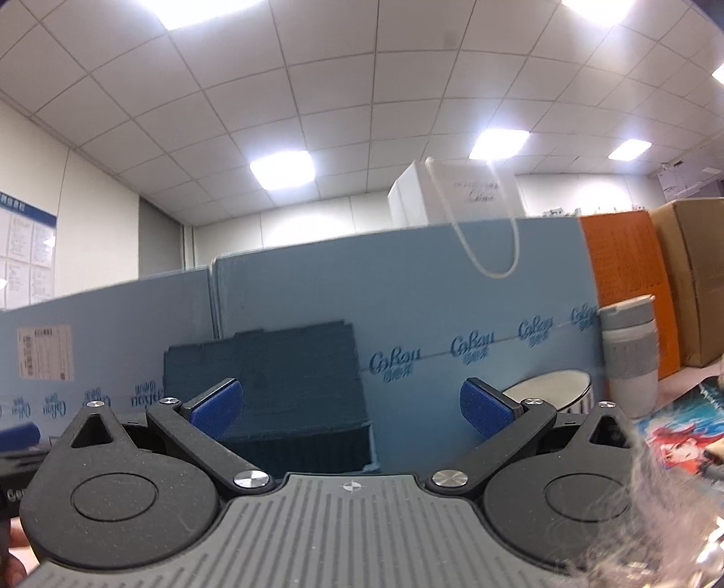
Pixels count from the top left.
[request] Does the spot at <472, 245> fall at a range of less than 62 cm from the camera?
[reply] Yes.
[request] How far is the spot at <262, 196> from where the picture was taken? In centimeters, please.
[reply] It's roughly 370.5 cm from the lens.
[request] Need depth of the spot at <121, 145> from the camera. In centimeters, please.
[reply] It's roughly 206.0 cm from the lens.
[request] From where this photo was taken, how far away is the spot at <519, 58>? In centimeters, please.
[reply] Close to 175.2 cm.
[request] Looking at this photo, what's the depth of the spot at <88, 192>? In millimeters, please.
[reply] About 2102 mm.
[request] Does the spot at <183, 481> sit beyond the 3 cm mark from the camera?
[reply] Yes.
